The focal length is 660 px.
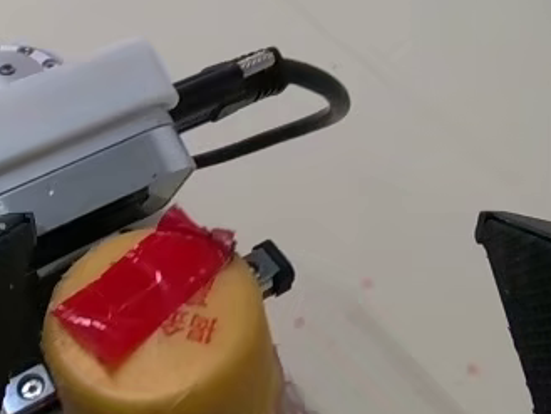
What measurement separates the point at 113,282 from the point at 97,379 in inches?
0.53

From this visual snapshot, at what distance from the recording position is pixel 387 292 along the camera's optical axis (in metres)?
0.326

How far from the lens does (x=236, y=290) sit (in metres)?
0.085

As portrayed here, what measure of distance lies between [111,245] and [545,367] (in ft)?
0.200

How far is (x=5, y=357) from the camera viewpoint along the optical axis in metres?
0.088

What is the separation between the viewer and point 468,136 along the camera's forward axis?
0.411 m

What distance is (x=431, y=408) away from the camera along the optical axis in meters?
0.284

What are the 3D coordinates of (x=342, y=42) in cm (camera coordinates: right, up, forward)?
(4.9, 12.1, 49.1)

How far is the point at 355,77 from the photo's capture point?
1.500 ft

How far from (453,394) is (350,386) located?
42 mm

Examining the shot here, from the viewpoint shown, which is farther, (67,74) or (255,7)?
(255,7)

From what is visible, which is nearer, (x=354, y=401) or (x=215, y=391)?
(x=215, y=391)

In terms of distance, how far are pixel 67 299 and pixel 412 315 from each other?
0.815 feet

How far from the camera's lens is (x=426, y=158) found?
0.396 meters

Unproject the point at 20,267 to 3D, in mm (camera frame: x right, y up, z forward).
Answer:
(-38, -9, 96)

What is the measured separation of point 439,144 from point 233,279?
1.105ft

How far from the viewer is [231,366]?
0.083 m

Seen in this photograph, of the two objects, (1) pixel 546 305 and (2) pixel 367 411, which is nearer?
(1) pixel 546 305

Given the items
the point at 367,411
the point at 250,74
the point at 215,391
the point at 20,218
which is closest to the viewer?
the point at 215,391

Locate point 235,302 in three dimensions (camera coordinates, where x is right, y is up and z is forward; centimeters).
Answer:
(-0.5, -1.2, 8.4)

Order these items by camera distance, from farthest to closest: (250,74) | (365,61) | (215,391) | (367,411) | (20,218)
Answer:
(365,61), (367,411), (250,74), (20,218), (215,391)

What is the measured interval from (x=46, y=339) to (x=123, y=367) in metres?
0.013

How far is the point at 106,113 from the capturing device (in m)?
0.116
